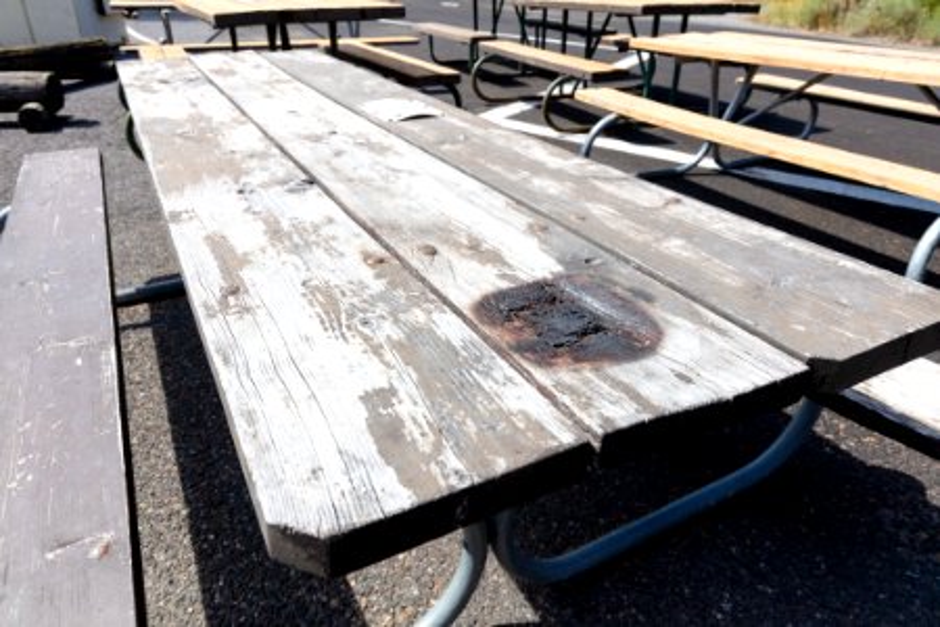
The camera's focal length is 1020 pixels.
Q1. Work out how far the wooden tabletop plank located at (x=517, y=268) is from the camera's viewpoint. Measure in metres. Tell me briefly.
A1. 1.93 m.

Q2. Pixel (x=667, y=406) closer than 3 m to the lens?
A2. Yes.

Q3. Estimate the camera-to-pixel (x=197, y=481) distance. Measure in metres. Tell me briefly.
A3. Around 2.85 m.

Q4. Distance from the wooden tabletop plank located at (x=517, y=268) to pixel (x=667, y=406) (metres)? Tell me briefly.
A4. They're about 0.51 m apart.

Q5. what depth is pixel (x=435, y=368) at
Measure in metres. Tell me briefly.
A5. Pixel (x=435, y=368) sits about 1.60 m away.

